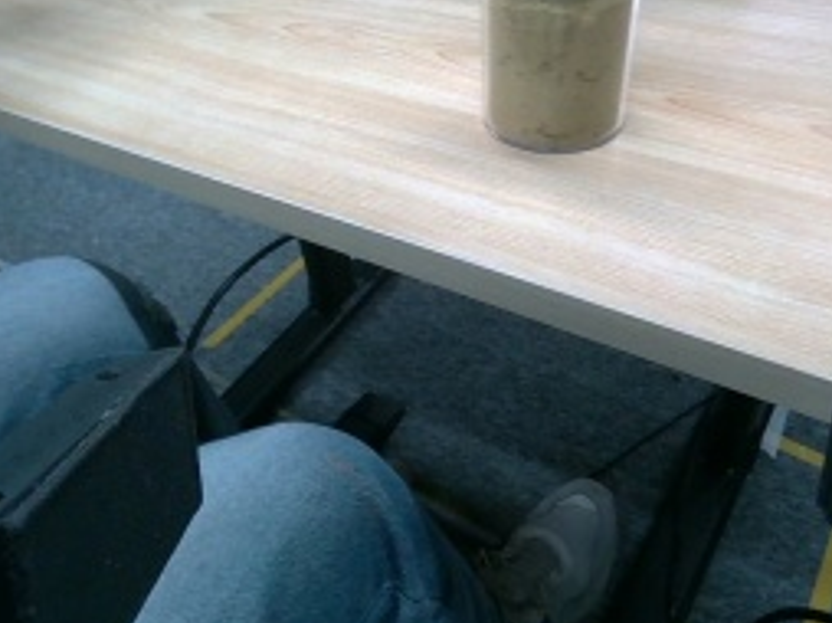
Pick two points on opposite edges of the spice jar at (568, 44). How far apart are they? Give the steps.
Physical size ≈ 4.7 cm
Edge pixels: (486, 44), (630, 44)
Size in the image = 630 - 486 = 144 px
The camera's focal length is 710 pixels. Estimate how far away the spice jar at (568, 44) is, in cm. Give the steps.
Depth = focal length · physical size / size in the image = 710 · 4.7 / 144 = 23.2 cm
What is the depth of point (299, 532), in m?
0.237
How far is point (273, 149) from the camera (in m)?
0.270
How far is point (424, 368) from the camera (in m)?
0.837
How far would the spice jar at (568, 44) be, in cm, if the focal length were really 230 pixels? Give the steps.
Depth = focal length · physical size / size in the image = 230 · 4.7 / 144 = 7.5 cm
